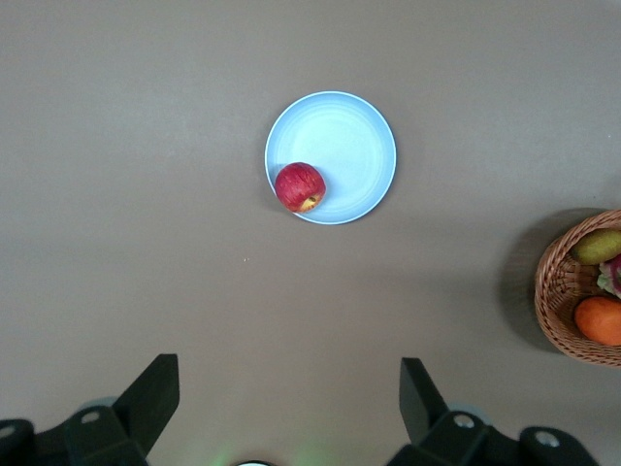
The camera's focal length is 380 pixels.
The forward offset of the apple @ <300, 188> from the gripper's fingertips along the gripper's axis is 0.382 m.
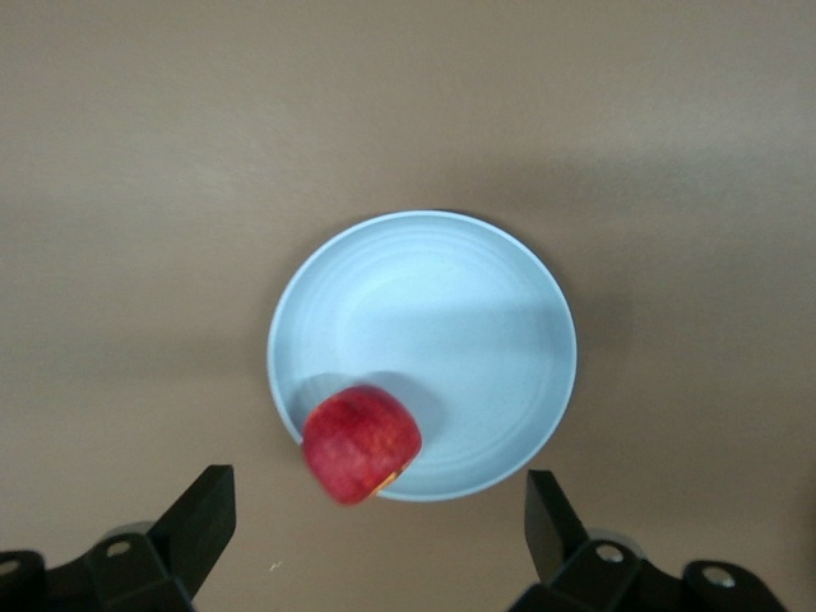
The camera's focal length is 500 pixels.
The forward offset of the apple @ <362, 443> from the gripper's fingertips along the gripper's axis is 0.122 m.
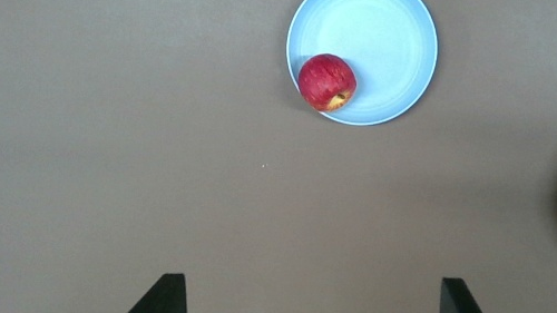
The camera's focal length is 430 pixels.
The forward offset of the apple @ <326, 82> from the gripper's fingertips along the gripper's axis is 0.382 m.
